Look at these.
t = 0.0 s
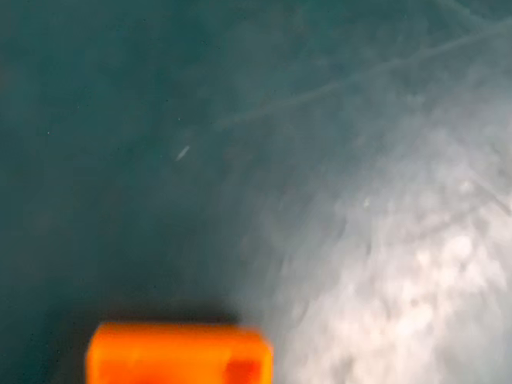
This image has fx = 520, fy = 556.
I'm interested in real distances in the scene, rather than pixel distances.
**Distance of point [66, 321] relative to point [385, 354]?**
From point [385, 354] to point [66, 321] it is 2.5 inches.

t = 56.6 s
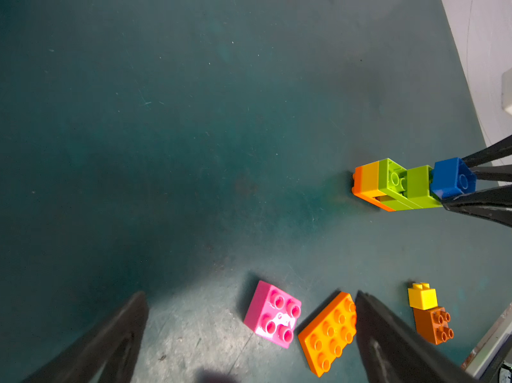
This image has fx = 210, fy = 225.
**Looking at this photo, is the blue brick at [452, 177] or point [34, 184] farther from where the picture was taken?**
When the blue brick at [452, 177] and point [34, 184] are compared by camera distance, the farther is the blue brick at [452, 177].

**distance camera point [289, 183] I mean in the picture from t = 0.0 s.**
Point [289, 183] lies at roughly 4.0 inches from the camera.

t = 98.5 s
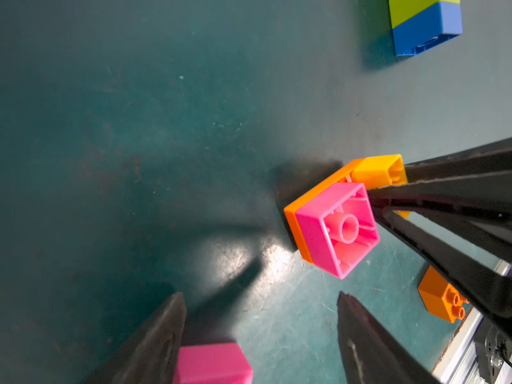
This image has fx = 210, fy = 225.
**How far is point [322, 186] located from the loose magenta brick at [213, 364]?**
The distance of point [322, 186] from the loose magenta brick at [213, 364] is about 3.6 inches.

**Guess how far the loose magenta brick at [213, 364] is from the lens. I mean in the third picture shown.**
The image puts the loose magenta brick at [213, 364] at a depth of 3.6 inches.

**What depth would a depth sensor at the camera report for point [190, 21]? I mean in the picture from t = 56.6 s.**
Relative to the camera, point [190, 21] sits at a depth of 7.1 inches.

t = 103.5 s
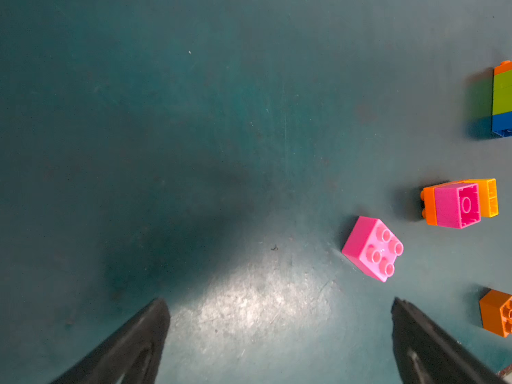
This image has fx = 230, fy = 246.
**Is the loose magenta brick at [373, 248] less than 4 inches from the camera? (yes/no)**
No

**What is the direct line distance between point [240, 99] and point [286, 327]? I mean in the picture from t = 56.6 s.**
A straight line from point [240, 99] to point [286, 327] would be 6.9 inches long.

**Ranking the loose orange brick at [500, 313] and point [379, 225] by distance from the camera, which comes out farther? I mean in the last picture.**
From the camera's viewpoint, the farther of the loose orange brick at [500, 313] and point [379, 225] is the loose orange brick at [500, 313].

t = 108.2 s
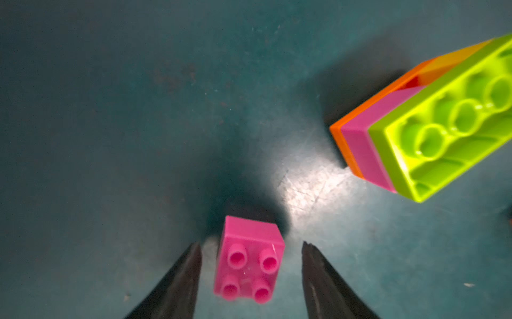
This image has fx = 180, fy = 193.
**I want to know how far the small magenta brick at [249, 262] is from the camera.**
Seen from the camera, the small magenta brick at [249, 262] lies at a depth of 3.4 inches.

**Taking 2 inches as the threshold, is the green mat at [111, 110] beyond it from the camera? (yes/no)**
Yes

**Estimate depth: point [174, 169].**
The depth at point [174, 169] is 3.7 inches.

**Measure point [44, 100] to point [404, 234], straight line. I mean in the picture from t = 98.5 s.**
The Euclidean distance from point [44, 100] to point [404, 234] measures 6.2 inches.

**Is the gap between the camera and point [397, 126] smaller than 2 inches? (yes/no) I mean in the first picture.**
No

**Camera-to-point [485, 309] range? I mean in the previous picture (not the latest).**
By my estimate, point [485, 309] is 8.8 inches from the camera.

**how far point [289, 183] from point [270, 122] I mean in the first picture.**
The distance from point [289, 183] to point [270, 122] is 0.4 inches.

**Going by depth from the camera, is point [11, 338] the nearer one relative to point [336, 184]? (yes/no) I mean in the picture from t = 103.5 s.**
Yes

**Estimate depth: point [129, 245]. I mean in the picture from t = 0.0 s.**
Relative to the camera, point [129, 245] sits at a depth of 3.8 inches.

